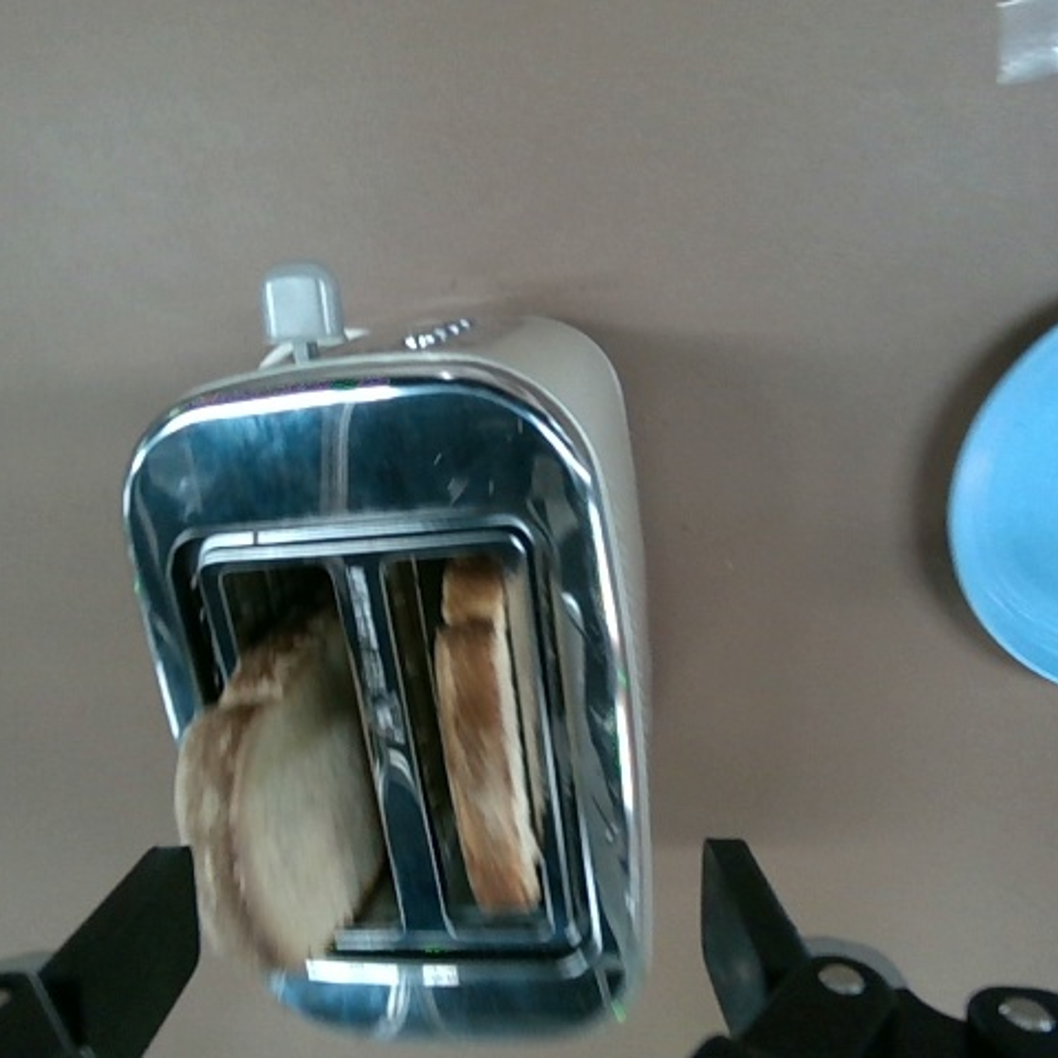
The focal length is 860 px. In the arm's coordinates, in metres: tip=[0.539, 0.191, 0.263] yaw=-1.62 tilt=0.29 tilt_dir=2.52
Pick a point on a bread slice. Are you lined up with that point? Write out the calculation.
Bread slice: at (274, 792)
Where the gripper would land: (523, 649)
Offset right in the image ≈ -0.072 m
Offset up in the image ≈ -0.041 m
Image right, in the arm's axes = (cos(yaw), sin(yaw)) = (cos(-1.62), sin(-1.62)) = (-0.049, -0.999)
Image up, in the arm's axes = (-sin(yaw), cos(yaw)) = (0.999, -0.049)
Move = offset right * image right + offset up * image up = -0.072 * (-0.049, -0.999) + (-0.041) * (0.999, -0.049) = (-0.037, 0.074) m
Target = tip + move = (0.539, 0.191) + (-0.037, 0.074) = (0.502, 0.265) m
Length of the move = sqrt((-0.037)^2 + 0.074^2) = 0.083 m
Lined up (within 0.02 m)? 0.083 >= 0.02, so no
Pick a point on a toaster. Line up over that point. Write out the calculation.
Toaster: at (386, 452)
Where the gripper would land: (523, 649)
Offset right in the image ≈ -0.039 m
Offset up in the image ≈ 0.056 m
Image right, in the arm's axes = (cos(yaw), sin(yaw)) = (cos(-1.62), sin(-1.62)) = (-0.049, -0.999)
Image up, in the arm's axes = (-sin(yaw), cos(yaw)) = (0.999, -0.049)
Move = offset right * image right + offset up * image up = -0.039 * (-0.049, -0.999) + 0.056 * (0.999, -0.049) = (0.058, 0.036) m
Target = tip + move = (0.539, 0.191) + (0.058, 0.036) = (0.597, 0.227) m
Length of the move = sqrt(0.058^2 + 0.036^2) = 0.068 m
Lined up to begin with (within 0.02 m)? 0.068 >= 0.02, so no
